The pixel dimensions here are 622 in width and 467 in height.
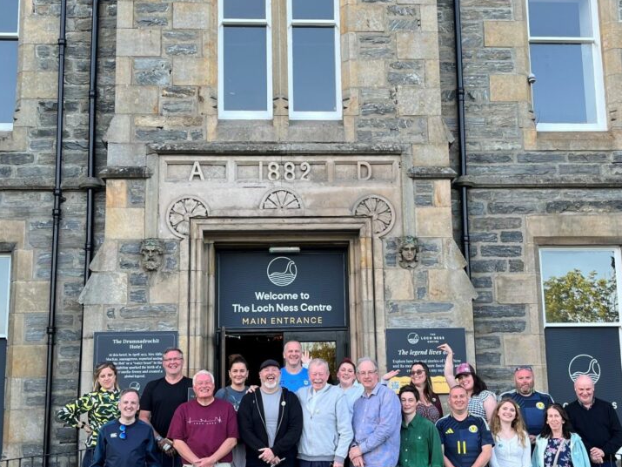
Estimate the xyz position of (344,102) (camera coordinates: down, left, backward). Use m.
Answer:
(-1.48, -0.38, -10.36)

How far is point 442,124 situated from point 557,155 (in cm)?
164

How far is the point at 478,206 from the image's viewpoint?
10.6 metres

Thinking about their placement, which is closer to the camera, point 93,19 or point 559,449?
point 559,449

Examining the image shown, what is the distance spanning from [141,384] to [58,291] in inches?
66.4

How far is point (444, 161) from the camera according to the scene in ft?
33.0

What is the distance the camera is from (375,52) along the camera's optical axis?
1039cm

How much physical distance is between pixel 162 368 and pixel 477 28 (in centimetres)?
556

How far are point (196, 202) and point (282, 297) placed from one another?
1.45m

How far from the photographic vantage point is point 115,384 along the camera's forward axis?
8391 millimetres

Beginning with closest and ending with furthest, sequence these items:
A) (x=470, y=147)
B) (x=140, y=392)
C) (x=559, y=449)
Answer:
(x=559, y=449), (x=140, y=392), (x=470, y=147)

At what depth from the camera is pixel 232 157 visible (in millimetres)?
9956

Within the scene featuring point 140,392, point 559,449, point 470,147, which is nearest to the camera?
point 559,449

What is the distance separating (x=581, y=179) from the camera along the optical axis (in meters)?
10.7

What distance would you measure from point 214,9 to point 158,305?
3.53m

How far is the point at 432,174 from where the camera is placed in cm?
994

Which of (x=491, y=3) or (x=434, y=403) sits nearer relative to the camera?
(x=434, y=403)

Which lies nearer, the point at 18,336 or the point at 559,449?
the point at 559,449

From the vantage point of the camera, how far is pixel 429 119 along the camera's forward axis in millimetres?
10202

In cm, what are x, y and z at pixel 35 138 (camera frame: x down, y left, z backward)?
(-109, 319, -1073)

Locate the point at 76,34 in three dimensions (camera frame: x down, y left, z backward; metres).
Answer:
(-2.37, 2.79, -11.06)

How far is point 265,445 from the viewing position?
7522mm

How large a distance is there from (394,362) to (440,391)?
562mm
